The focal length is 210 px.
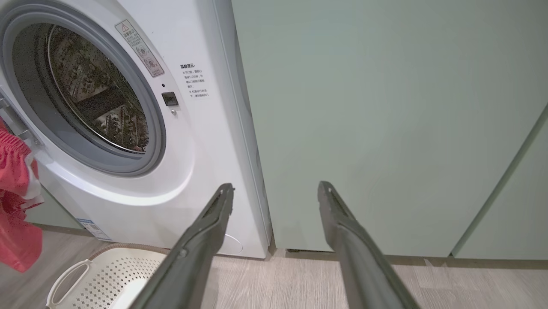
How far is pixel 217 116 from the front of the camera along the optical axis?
33.1 cm

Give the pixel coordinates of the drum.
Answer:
(94, 94)

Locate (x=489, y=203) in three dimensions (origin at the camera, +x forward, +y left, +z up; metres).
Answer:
(0.373, -0.409, -0.088)

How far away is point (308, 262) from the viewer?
60.0 cm

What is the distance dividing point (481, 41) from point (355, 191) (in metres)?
0.277

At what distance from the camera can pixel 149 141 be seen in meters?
0.408

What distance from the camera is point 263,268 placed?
1.965 ft

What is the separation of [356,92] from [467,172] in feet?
0.816

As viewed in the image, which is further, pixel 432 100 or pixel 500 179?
pixel 500 179

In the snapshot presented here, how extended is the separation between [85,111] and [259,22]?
1.821ft

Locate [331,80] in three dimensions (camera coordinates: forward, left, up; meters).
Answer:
(0.280, -0.078, 0.101)

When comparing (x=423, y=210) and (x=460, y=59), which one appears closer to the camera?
(x=460, y=59)

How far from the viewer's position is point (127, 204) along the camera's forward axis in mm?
526

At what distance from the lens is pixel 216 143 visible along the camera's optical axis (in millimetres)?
364

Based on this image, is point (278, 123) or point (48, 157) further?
point (48, 157)

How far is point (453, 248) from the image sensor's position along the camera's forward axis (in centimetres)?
47.1

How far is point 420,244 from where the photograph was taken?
0.471 metres

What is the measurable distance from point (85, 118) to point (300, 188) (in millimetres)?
582
